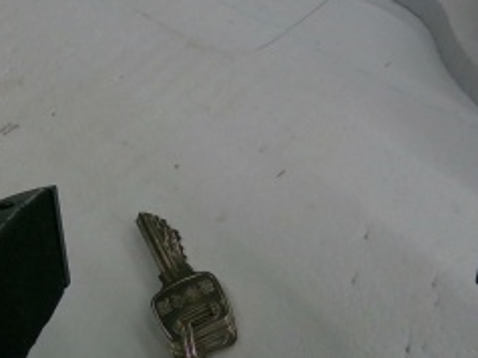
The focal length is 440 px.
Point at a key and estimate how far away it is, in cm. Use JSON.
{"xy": [191, 300], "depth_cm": 14.5}
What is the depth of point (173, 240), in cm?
16.3
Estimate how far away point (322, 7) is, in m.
0.248
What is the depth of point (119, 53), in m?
0.231
